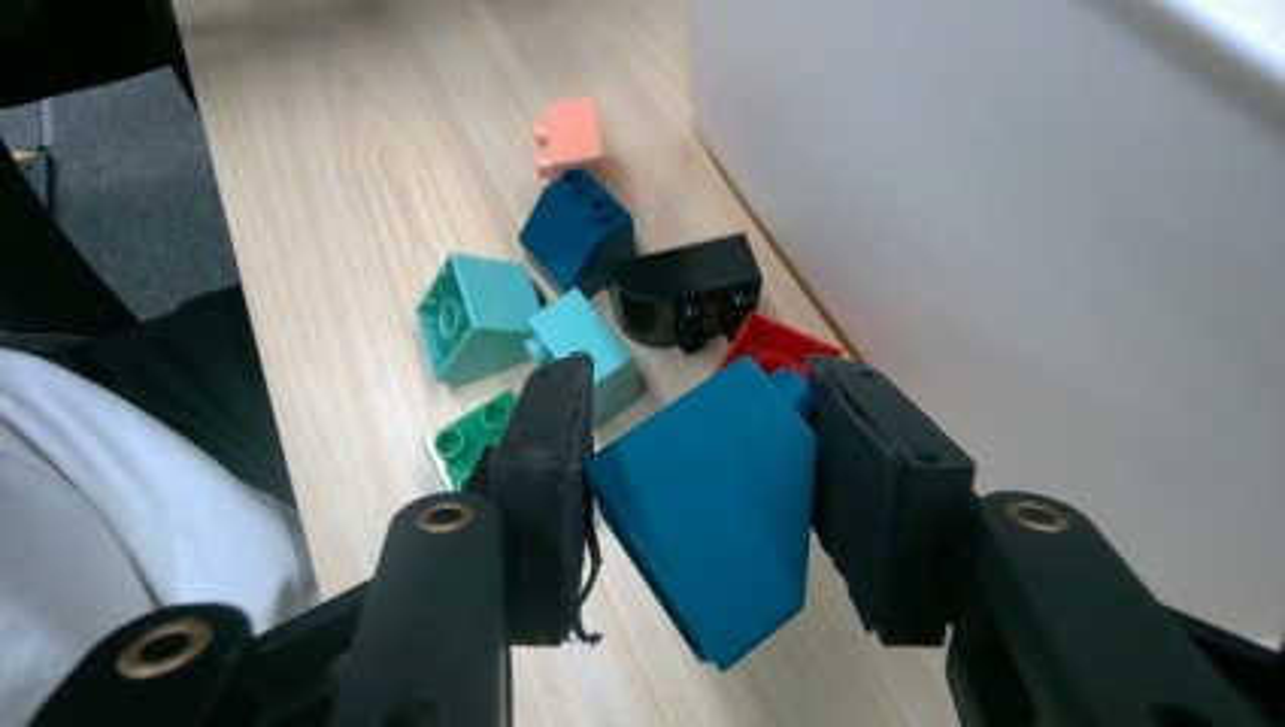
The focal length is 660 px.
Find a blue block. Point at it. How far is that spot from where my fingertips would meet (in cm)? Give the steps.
Where the fingertips would meet: pixel (693, 401), depth ≈ 11.2 cm
Blue block: pixel (701, 477), depth ≈ 8.9 cm
Forward = object depth - fingertip depth = 8.9 - 11.2 = -2.3 cm
Right of the fingertips ≈ -0.1 cm
Down from the fingertips ≈ 0.9 cm
Distance = sqrt(forward^2 + right^2 + down^2) = sqrt((-2.3)^2 + (-0.1)^2 + 0.9^2) = 2.5 cm
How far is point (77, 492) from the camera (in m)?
0.245
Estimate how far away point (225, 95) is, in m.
0.305
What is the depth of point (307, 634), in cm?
6.3
